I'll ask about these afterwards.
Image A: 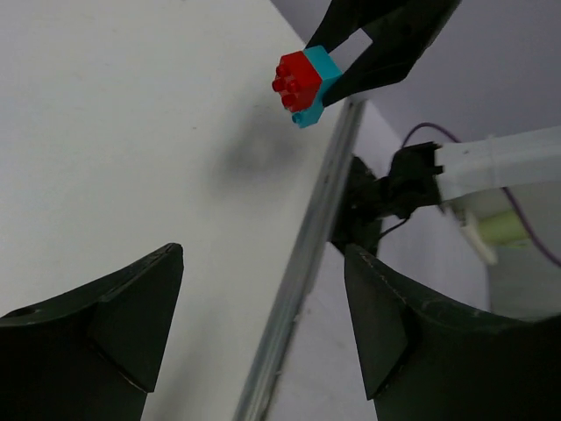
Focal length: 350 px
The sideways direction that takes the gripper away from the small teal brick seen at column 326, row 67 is left.
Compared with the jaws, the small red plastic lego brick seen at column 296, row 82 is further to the right in the image.
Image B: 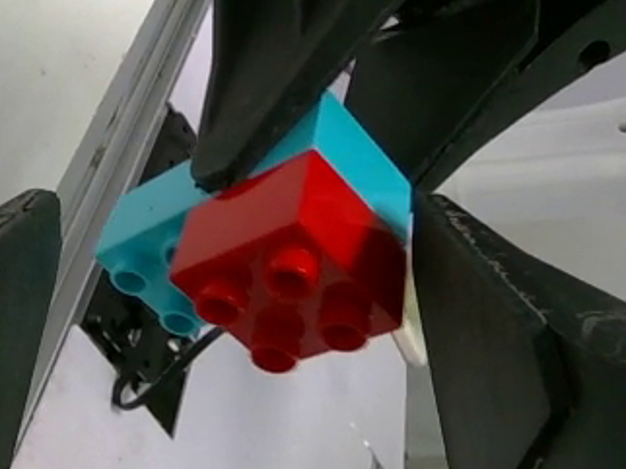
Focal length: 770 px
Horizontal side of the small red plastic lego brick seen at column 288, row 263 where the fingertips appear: left
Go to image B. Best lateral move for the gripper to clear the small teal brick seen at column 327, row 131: left.
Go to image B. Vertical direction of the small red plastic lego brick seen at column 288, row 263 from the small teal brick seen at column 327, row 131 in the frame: down
